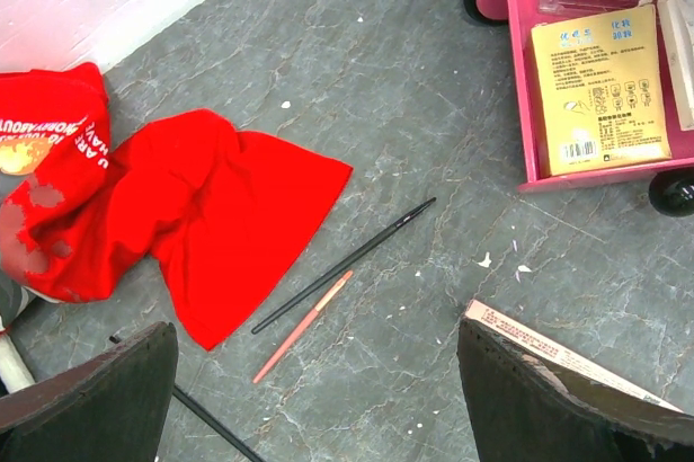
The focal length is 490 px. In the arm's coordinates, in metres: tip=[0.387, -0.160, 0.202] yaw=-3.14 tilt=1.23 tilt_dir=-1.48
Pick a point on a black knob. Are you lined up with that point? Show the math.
Black knob: pixel (679, 189)
Spot straight below the gripper: (381, 390)
Offset right in the picture ~ 0.180 m
Offset up in the picture ~ 0.102 m
Picture right, in the arm's axes = (cos(yaw), sin(yaw)) = (cos(-3.14), sin(-3.14)) = (-1.000, -0.002)
Picture up, in the arm's axes = (-sin(yaw), cos(yaw)) = (0.002, -1.000)
Move = offset right * picture right + offset up * picture up = 0.180 * (-1.000, -0.002) + 0.102 * (0.002, -1.000) = (-0.180, -0.102) m
Target = tip + move = (0.387, -0.160) + (-0.180, -0.102) = (0.207, -0.262) m
Distance to move = sqrt((-0.180)**2 + (-0.102)**2) = 0.207 m
Lined up (within 0.02 m)? 0.207 >= 0.02, so no
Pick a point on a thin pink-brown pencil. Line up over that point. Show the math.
Thin pink-brown pencil: pixel (304, 327)
Spot straight below the gripper: (381, 390)
Offset right in the picture ~ -0.052 m
Offset up in the picture ~ 0.044 m
Picture right, in the arm's axes = (cos(yaw), sin(yaw)) = (cos(-3.14), sin(-3.14)) = (-1.000, -0.002)
Picture up, in the arm's axes = (-sin(yaw), cos(yaw)) = (0.002, -1.000)
Move = offset right * picture right + offset up * picture up = -0.052 * (-1.000, -0.002) + 0.044 * (0.002, -1.000) = (0.052, -0.044) m
Target = tip + move = (0.387, -0.160) + (0.052, -0.044) = (0.439, -0.204) m
Distance to move = sqrt(0.052**2 + (-0.044)**2) = 0.068 m
Lined up before the move (within 0.02 m)? 0.068 >= 0.02, so no
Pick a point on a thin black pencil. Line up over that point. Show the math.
Thin black pencil: pixel (344, 265)
Spot straight below the gripper: (381, 390)
Offset right in the picture ~ -0.023 m
Offset up in the picture ~ 0.087 m
Picture right, in the arm's axes = (cos(yaw), sin(yaw)) = (cos(-3.14), sin(-3.14)) = (-1.000, -0.002)
Picture up, in the arm's axes = (-sin(yaw), cos(yaw)) = (0.002, -1.000)
Move = offset right * picture right + offset up * picture up = -0.023 * (-1.000, -0.002) + 0.087 * (0.002, -1.000) = (0.023, -0.087) m
Target = tip + move = (0.387, -0.160) + (0.023, -0.087) = (0.410, -0.247) m
Distance to move = sqrt(0.023**2 + (-0.087)**2) = 0.090 m
Lined up before the move (within 0.02 m)? 0.090 >= 0.02, so no
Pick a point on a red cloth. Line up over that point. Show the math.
Red cloth: pixel (175, 214)
Spot straight below the gripper: (381, 390)
Offset right in the picture ~ -0.135 m
Offset up in the picture ~ 0.119 m
Picture right, in the arm's axes = (cos(yaw), sin(yaw)) = (cos(-3.14), sin(-3.14)) = (-1.000, -0.002)
Picture up, in the arm's axes = (-sin(yaw), cos(yaw)) = (0.002, -1.000)
Move = offset right * picture right + offset up * picture up = -0.135 * (-1.000, -0.002) + 0.119 * (0.002, -1.000) = (0.135, -0.119) m
Target = tip + move = (0.387, -0.160) + (0.135, -0.119) = (0.522, -0.279) m
Distance to move = sqrt(0.135**2 + (-0.119)**2) = 0.180 m
Lined up before the move (within 0.02 m)? 0.180 >= 0.02, so no
